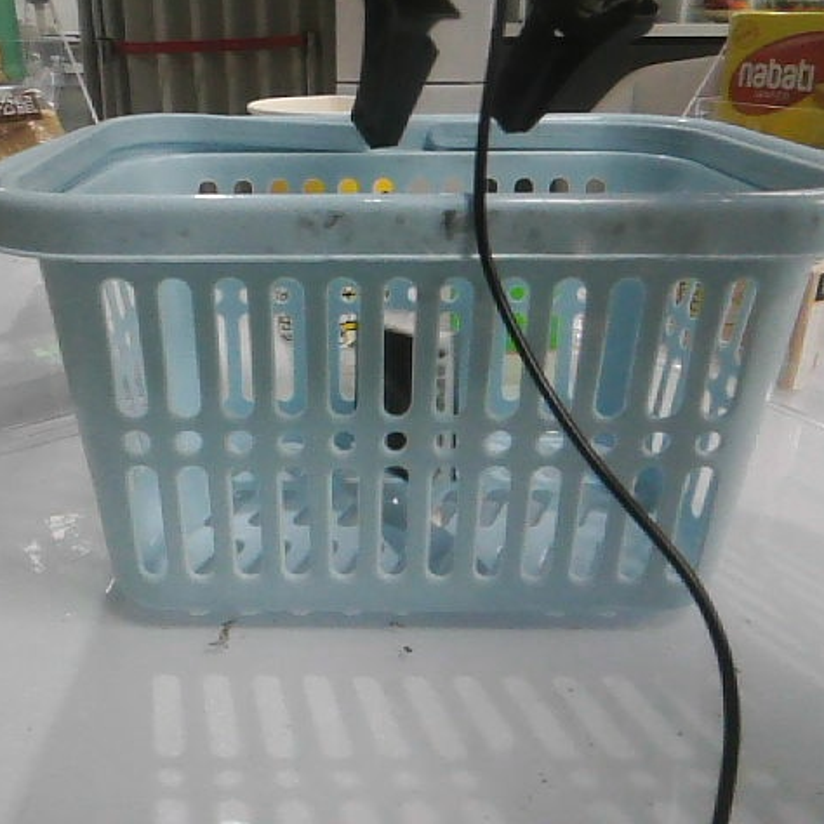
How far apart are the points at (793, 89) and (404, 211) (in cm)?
49.7
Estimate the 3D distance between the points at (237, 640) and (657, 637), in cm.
17.3
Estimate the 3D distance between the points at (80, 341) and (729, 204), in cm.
21.8
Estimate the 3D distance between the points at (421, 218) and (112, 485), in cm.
16.2
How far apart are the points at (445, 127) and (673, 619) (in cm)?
27.2
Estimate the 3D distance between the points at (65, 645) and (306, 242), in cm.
20.2
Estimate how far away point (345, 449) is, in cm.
31.7
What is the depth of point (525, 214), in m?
0.255
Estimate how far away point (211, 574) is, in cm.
34.3
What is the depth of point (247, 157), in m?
0.463
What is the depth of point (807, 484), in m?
0.463
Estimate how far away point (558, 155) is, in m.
0.459
